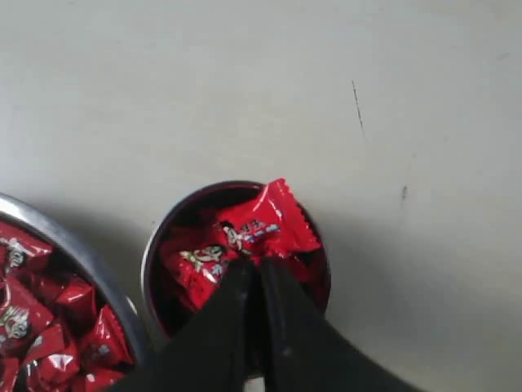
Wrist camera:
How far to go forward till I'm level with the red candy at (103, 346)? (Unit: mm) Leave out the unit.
48
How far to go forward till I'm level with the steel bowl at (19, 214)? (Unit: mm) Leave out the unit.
61
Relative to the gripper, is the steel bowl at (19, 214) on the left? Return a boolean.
true
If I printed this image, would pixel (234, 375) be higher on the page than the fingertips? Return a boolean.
false
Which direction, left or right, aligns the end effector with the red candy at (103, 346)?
left
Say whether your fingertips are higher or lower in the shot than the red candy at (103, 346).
higher
